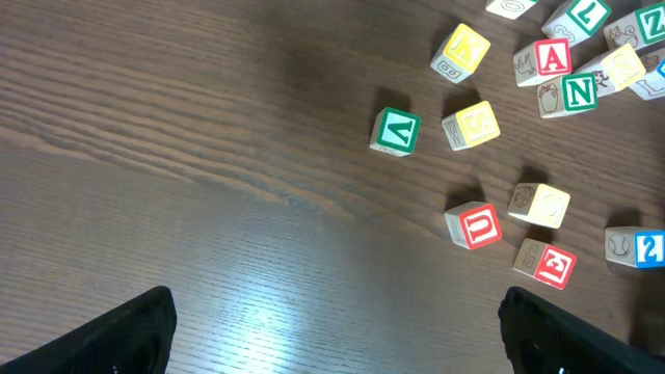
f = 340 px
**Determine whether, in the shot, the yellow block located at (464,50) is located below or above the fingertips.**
above

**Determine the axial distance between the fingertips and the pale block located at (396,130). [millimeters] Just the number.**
185

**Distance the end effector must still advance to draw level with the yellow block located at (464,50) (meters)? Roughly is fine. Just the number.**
0.22

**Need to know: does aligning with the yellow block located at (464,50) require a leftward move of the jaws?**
no

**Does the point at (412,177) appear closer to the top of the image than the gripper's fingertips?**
yes

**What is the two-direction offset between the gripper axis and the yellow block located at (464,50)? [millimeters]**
103 to the right, 53 up

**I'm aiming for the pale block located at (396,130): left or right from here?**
right

